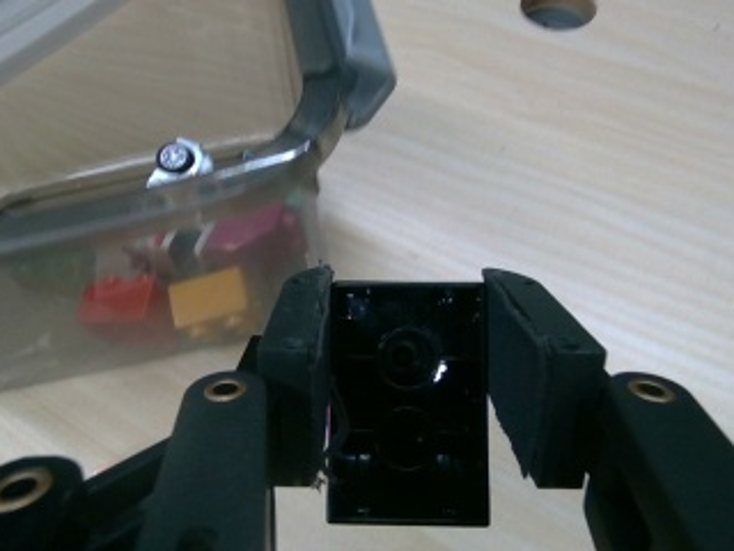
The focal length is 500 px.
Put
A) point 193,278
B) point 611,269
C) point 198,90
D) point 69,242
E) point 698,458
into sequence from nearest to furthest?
1. point 698,458
2. point 69,242
3. point 193,278
4. point 611,269
5. point 198,90

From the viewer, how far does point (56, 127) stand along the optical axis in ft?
1.035

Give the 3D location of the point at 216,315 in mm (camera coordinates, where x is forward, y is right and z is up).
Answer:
(205, -62, -16)

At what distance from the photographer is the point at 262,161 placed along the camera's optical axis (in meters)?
0.121

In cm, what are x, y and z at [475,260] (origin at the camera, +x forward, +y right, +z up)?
(25.0, 5.4, 0.8)

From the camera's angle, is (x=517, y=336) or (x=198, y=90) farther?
(x=198, y=90)

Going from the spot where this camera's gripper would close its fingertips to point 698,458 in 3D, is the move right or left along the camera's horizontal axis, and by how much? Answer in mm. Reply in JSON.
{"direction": "right", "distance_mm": 30}

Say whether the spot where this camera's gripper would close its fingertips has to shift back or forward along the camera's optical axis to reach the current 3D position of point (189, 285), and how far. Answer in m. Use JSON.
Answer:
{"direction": "forward", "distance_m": 0.064}

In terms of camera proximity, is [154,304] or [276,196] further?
[154,304]

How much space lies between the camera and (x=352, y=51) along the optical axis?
13.4 cm

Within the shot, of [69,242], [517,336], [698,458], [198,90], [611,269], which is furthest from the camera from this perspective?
[198,90]

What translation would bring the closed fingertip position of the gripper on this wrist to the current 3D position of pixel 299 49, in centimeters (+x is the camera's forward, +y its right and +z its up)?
(2.7, -2.7, 7.0)

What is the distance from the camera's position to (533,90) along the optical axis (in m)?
0.301

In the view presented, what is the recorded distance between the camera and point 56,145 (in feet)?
1.009

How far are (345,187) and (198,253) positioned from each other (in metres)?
0.132

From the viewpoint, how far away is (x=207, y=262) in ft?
0.547

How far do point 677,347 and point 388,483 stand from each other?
185 mm

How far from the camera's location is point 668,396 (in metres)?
0.069

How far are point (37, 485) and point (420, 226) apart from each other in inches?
8.68

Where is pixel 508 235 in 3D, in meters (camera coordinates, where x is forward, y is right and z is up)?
(0.255, 0.072, 0.021)

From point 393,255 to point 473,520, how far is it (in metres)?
0.170

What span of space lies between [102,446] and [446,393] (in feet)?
0.621

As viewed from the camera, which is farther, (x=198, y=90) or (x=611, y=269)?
(x=198, y=90)

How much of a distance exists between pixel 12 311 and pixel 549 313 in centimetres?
16.5

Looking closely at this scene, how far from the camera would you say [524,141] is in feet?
0.928

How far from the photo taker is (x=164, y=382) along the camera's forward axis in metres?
0.232

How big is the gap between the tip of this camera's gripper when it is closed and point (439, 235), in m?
0.151
